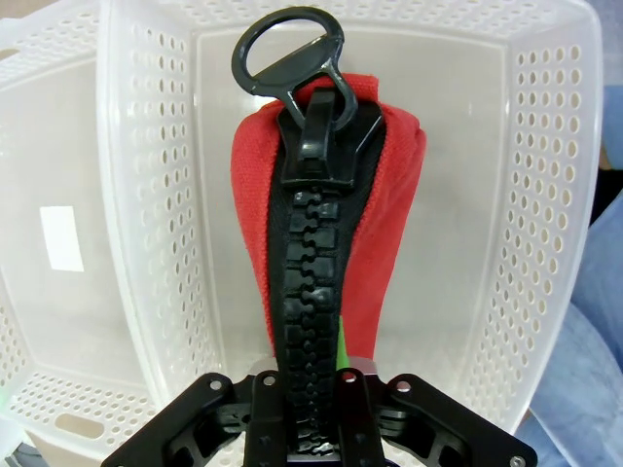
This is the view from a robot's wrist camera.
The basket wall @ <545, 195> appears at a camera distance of 153 mm.
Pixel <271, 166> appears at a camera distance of 96 mm.
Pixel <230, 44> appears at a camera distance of 175 mm.
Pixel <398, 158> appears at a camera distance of 103 mm.
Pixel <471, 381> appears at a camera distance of 224 mm.
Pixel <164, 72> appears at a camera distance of 151 mm.
